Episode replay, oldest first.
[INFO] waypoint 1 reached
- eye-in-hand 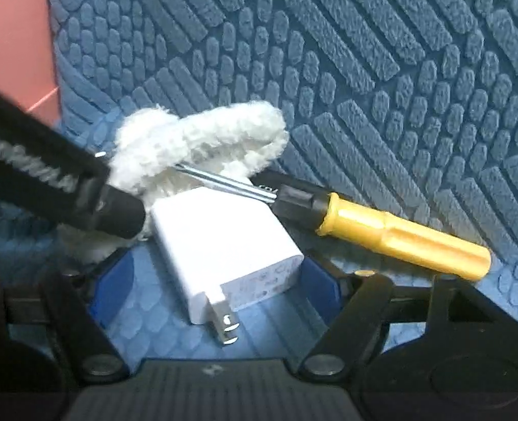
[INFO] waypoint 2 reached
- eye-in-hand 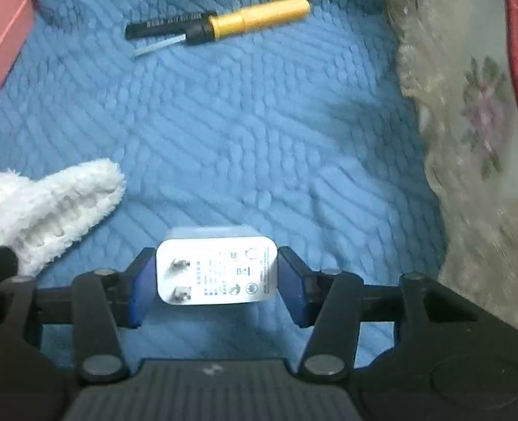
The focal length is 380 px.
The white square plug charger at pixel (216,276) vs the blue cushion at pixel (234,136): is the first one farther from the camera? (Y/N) N.
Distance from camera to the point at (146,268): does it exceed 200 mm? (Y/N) N.
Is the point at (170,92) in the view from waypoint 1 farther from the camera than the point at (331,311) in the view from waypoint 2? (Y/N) Y.
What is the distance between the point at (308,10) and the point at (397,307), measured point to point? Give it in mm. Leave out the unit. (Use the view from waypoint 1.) 93
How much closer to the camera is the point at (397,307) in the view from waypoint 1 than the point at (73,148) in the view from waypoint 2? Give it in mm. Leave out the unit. 171
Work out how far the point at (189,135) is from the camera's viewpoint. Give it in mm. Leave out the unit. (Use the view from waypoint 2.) 276
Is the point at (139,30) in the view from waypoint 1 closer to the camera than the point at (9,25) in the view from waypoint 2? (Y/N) Y.
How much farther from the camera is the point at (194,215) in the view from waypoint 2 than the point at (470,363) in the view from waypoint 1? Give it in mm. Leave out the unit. 188
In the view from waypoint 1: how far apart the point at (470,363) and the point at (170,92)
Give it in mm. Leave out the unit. 143
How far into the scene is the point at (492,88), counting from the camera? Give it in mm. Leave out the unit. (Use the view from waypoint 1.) 100
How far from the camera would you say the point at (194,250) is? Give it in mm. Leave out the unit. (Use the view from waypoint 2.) 127
